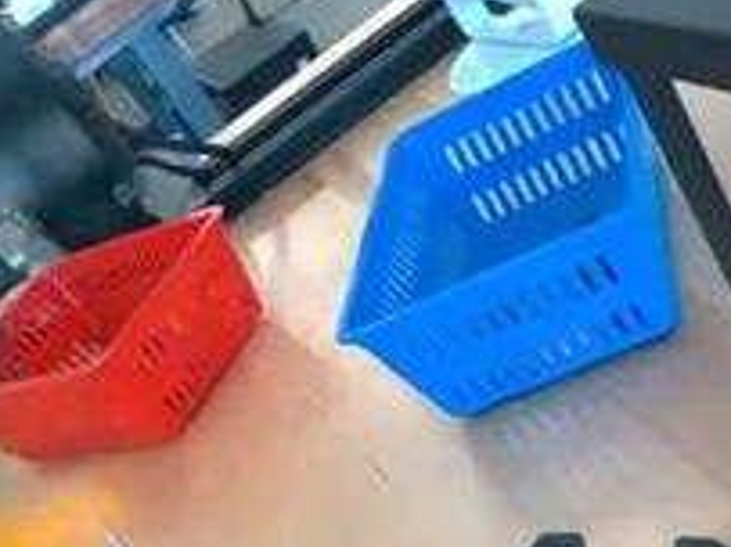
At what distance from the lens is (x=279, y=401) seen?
51.6cm

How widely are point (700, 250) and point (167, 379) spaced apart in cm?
25.0

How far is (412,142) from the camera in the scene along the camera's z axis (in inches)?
20.02

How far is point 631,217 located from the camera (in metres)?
0.351

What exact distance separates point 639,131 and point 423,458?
0.139 m

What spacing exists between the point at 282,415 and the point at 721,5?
13.97 inches

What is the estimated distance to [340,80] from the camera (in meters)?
0.790

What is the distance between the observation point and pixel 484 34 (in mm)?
675

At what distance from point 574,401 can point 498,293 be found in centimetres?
4.8

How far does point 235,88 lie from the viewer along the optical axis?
2481 mm

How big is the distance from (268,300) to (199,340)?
67 mm

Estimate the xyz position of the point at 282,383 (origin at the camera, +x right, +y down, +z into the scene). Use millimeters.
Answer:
(-35, 50, 532)

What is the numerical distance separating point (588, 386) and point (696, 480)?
73 mm

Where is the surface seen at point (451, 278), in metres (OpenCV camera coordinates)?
(0.037, 0.003, 0.482)

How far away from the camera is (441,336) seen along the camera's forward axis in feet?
1.269

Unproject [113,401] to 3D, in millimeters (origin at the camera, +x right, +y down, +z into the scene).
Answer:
(-109, 58, 535)

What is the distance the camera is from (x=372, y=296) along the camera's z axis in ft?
1.383

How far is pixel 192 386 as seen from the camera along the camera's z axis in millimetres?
553
